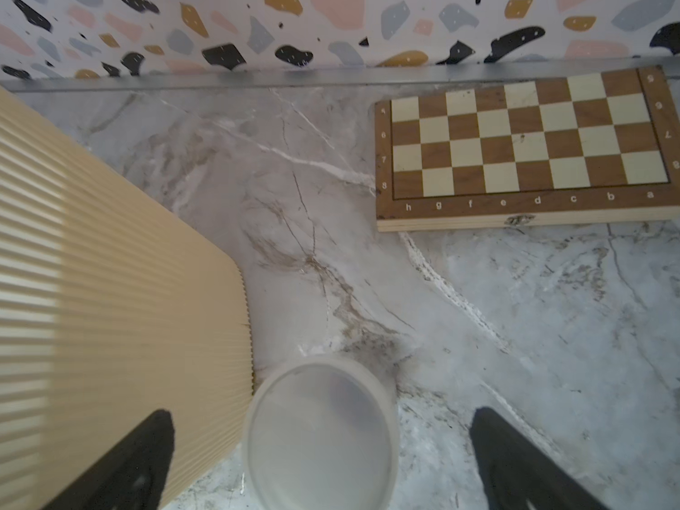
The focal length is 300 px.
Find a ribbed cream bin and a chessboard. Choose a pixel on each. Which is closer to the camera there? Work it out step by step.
Ribbed cream bin: at (71, 314), depth ≈ 12.0 cm
Chessboard: at (570, 149), depth ≈ 25.4 cm
Comparison: 12.0 < 25.4
Closer: ribbed cream bin
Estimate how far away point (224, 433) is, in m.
0.231
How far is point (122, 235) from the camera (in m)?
0.159
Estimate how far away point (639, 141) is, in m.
0.243
